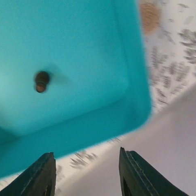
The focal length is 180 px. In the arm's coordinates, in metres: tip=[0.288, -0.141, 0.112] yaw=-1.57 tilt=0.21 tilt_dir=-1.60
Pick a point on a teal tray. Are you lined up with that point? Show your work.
Teal tray: pixel (118, 118)
Spot straight below the gripper: (71, 89)
Gap right in the image ≈ 0.044 m
Gap up in the image ≈ -0.027 m
Image right, in the arm's axes = (cos(yaw), sin(yaw)) = (cos(-1.57), sin(-1.57)) = (0.001, -1.000)
Image up, in the arm's axes = (-sin(yaw), cos(yaw)) = (1.000, 0.001)
Move = gap right × image right + gap up × image up = 0.044 × (0.001, -1.000) + (-0.027) × (1.000, 0.001) = (-0.027, -0.044) m
New position = tip + move = (0.288, -0.141) + (-0.027, -0.044) = (0.261, -0.185) m
Distance to move = √((-0.027)² + (-0.044)²) = 0.052 m
Lined up (within 0.02 m)? 0.052 ≥ 0.02, so no
